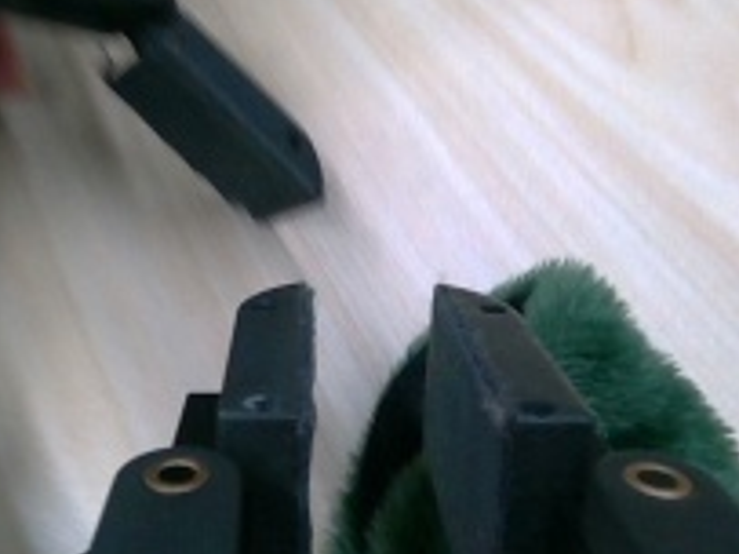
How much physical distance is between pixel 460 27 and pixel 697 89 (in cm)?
5.3

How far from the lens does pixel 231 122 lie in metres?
0.136

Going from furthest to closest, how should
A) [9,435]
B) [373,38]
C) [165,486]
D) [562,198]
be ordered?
1. [373,38]
2. [562,198]
3. [9,435]
4. [165,486]

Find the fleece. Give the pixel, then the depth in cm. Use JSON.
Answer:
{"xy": [613, 384], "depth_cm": 9.5}

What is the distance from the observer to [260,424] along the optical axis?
0.070 meters

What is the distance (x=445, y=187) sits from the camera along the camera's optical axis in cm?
16.4

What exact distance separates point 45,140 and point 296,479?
0.129 meters

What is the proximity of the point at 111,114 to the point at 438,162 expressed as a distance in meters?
0.074

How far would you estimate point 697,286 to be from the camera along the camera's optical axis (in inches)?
6.01

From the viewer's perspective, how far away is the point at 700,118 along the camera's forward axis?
17.3 centimetres

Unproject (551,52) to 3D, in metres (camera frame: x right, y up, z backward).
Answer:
(0.040, 0.050, -0.183)

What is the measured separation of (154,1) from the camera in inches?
5.13

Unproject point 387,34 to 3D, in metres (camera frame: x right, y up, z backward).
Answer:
(0.004, 0.056, -0.186)

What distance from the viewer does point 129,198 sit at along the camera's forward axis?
0.532ft

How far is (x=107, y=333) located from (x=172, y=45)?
5.5 cm

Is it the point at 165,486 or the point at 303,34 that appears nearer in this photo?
the point at 165,486

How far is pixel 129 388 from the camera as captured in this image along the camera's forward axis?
0.141 metres

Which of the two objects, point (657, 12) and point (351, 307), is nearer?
point (351, 307)
